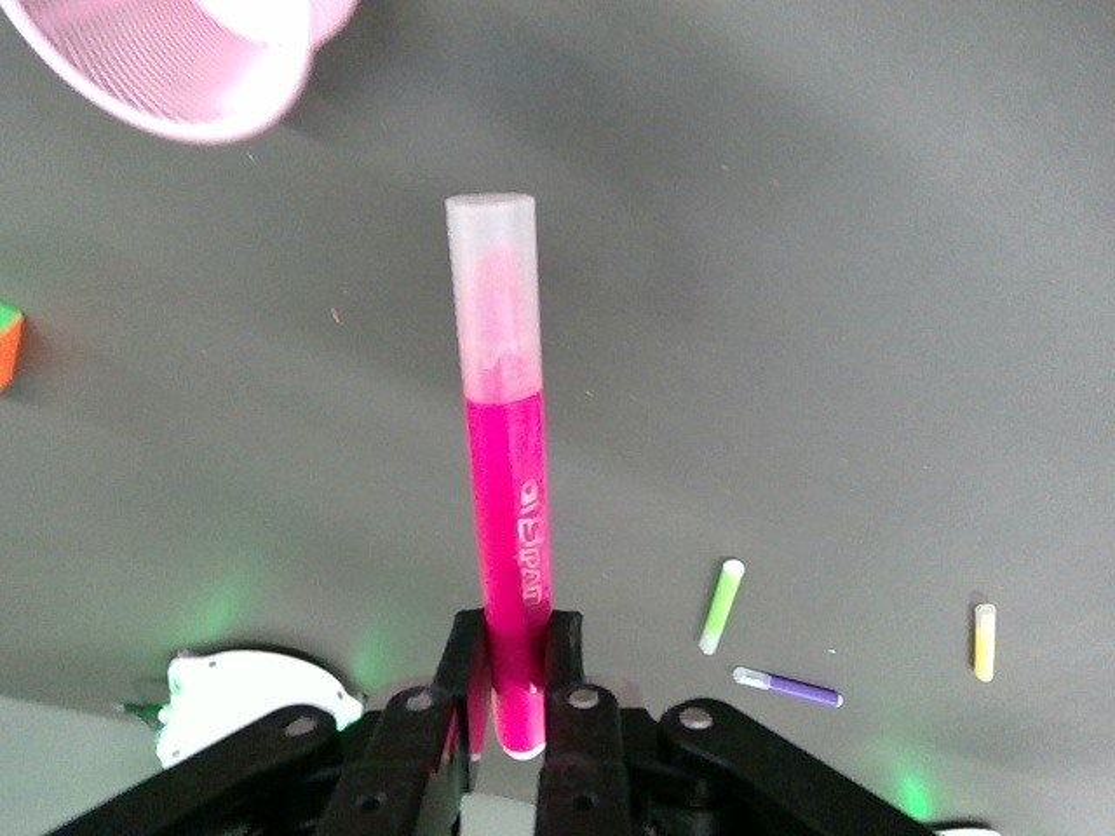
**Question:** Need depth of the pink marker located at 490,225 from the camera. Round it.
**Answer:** Roughly 5 inches.

